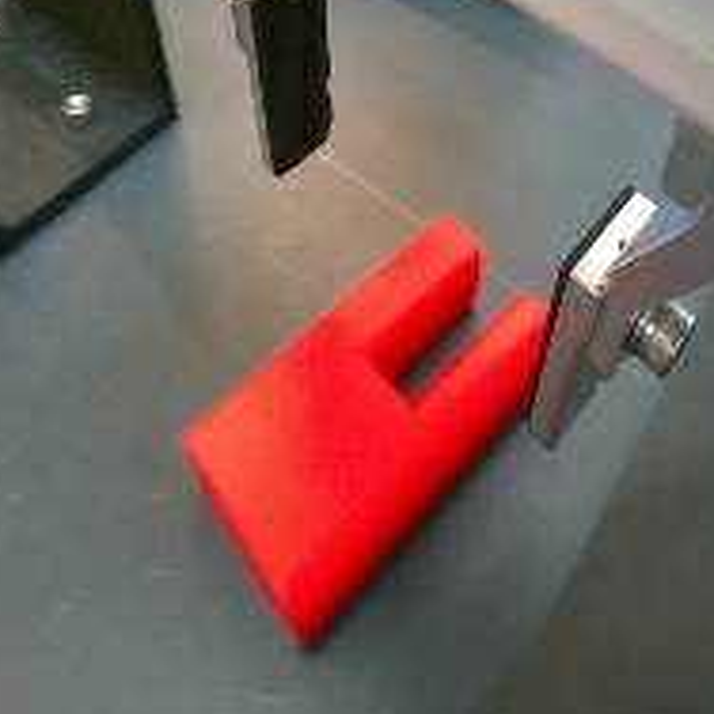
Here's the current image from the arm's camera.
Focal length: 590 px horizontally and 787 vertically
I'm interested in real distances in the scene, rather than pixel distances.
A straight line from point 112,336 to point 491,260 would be 5 in long.
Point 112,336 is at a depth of 8 in.
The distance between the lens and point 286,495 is 6 in.
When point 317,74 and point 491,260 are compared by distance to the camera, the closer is point 317,74.
